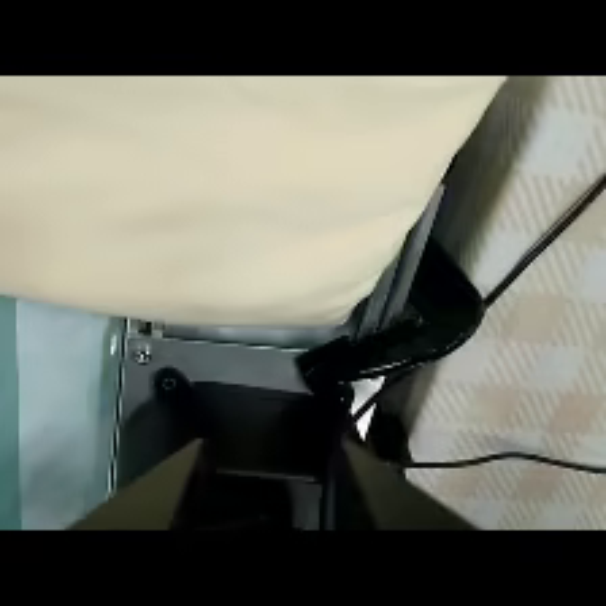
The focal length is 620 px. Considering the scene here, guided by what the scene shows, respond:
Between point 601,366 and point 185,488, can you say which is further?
point 601,366

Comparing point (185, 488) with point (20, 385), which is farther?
point (20, 385)

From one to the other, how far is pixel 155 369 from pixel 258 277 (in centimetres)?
10.8

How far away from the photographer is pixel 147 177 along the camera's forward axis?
0.30 metres

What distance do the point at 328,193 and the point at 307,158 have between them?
2.1 cm

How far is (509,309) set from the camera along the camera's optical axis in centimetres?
53.4

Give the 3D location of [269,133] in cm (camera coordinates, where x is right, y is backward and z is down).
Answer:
(0.3, -30.0, -9.8)

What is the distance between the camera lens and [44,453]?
0.44m

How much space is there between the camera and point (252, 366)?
1.345 feet

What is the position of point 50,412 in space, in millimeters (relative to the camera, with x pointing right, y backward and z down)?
(-145, -422, 52)

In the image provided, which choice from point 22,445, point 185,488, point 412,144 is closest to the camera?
point 185,488

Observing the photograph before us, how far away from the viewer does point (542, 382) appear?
57.5 cm

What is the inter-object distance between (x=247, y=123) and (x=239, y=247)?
6.3 centimetres

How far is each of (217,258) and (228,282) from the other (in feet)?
0.05

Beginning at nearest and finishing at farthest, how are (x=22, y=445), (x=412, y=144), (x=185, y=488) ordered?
(x=185, y=488), (x=412, y=144), (x=22, y=445)

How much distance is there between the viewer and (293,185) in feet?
1.02

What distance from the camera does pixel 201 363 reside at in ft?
1.32

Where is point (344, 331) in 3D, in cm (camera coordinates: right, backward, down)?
(5.4, -41.0, -0.3)

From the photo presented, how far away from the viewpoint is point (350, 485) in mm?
172

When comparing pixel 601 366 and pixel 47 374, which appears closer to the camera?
pixel 47 374

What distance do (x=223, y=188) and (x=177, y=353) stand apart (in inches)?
5.06

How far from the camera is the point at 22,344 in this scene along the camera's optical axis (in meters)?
0.40

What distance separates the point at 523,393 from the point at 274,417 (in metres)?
0.30
